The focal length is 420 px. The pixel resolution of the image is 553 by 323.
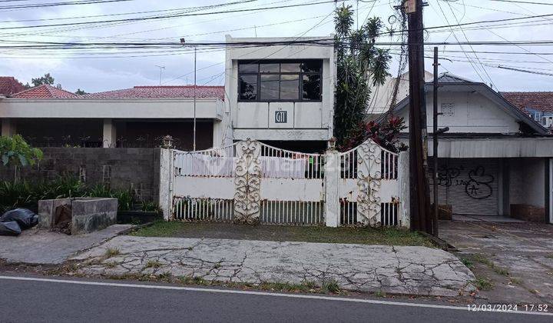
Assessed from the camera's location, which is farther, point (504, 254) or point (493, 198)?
point (493, 198)

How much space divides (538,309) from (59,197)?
10.7m

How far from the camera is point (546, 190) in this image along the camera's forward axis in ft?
45.5

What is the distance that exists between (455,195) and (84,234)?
1292cm

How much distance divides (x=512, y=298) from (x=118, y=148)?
9.86m

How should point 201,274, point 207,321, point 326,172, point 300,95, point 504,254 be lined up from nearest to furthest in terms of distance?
point 207,321, point 201,274, point 504,254, point 326,172, point 300,95

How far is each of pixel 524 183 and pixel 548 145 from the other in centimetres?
225

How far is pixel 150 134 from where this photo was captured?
1927 cm

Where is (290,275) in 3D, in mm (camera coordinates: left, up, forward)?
(-226, -1814, 6707)

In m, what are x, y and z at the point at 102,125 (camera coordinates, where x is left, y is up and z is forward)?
(8.12, 1.67, 19.67)

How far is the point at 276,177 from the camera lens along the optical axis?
10609 mm

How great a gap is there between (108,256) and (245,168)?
162 inches

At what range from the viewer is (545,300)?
5855 millimetres

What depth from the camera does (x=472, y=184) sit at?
1600cm

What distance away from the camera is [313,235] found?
955 centimetres

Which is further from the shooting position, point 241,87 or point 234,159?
point 241,87

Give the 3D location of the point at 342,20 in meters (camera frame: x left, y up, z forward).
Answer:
(-3.17, 6.72, 20.09)

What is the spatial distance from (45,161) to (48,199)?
187 cm

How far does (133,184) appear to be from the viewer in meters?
11.5

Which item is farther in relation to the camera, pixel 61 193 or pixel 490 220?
pixel 490 220

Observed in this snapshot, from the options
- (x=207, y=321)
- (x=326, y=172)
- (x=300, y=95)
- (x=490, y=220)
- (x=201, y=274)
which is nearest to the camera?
(x=207, y=321)

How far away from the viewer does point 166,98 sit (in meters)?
16.6

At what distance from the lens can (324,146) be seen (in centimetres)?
1931
